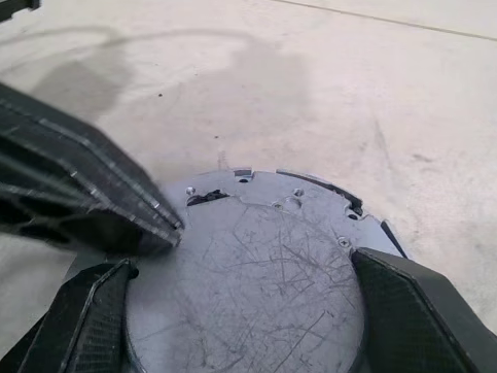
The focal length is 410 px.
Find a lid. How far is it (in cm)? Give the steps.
Position in the image: (250, 313)
Edge pixels: (156, 260), (360, 344)
Size in pixels = √((360 - 156)² + (344 - 260)²) = 221 px
True size ≈ 5.0 cm
Depth = focal length · true size / size in pixels = 410 · 5.0 / 221 = 9.3 cm
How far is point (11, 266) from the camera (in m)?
0.133
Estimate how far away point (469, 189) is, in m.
0.145
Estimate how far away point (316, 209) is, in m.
0.114
